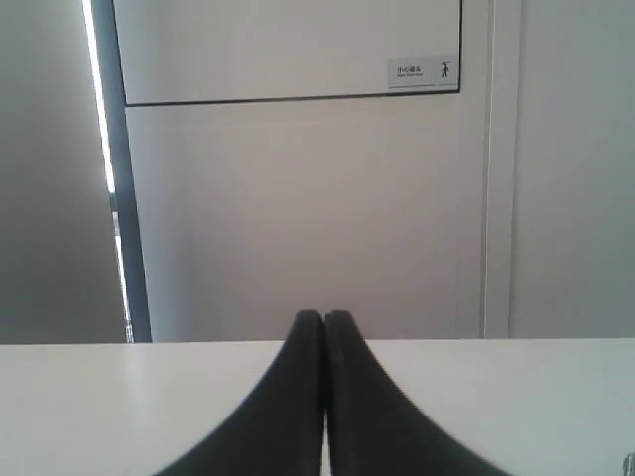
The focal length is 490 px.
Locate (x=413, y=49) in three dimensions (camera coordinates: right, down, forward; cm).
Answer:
(21.6, -37.0, 108.7)

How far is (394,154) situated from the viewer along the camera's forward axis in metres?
1.135

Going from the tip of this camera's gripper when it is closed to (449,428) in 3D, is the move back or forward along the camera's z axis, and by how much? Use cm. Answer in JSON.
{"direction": "forward", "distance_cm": 40.5}

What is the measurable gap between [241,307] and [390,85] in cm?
64.9

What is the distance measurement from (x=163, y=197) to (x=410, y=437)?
1194mm

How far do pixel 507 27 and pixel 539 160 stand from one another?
11.70 inches

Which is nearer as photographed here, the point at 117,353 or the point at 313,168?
the point at 117,353

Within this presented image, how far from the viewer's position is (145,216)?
1207 mm

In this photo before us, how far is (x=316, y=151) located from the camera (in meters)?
1.148

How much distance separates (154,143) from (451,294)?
0.802 meters

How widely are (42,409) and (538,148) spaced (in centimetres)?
104.2

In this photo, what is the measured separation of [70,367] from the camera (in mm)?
694

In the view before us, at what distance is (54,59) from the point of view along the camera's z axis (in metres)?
1.091

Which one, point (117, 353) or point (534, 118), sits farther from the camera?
point (534, 118)

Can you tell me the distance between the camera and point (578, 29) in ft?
3.408

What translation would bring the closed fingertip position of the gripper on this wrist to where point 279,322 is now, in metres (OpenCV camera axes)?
(-0.094, 0.238, 1.114)

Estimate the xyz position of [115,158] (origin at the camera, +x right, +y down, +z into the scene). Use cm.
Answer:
(-46.3, -13.4, 113.8)

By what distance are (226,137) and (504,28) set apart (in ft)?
2.161

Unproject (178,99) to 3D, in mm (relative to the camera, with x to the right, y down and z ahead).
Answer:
(-322, -272, 1146)

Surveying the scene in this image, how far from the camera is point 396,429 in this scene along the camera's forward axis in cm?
6.9

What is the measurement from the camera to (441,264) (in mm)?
1175

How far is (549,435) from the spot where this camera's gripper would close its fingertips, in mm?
500

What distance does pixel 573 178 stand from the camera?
1.105 metres

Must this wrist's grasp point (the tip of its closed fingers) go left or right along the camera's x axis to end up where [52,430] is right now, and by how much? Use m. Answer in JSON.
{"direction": "left", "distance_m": 0.290}

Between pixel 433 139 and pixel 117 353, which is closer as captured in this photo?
pixel 117 353
